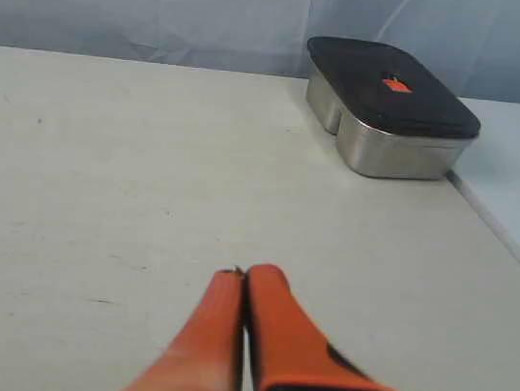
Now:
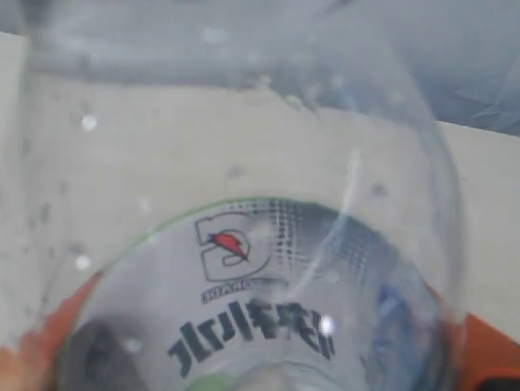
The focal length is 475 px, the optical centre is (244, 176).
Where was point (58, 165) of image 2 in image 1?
out of view
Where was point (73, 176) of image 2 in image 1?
out of view
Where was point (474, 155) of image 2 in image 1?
[129, 74]
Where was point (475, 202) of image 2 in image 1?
[121, 98]
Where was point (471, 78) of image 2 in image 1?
[131, 27]
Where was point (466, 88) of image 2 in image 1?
[131, 36]
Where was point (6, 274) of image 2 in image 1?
out of view
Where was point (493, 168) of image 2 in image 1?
[142, 80]
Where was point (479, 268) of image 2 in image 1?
[111, 129]
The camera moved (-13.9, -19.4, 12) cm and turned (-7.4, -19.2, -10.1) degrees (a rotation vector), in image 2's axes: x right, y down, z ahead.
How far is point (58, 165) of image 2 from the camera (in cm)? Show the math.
Same point in image 1: out of view, so can't triangulate
Depth by eye ≈ 41.0 cm
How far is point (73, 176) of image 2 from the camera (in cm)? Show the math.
Same point in image 1: out of view, so can't triangulate
Depth by eye ≈ 40.2 cm
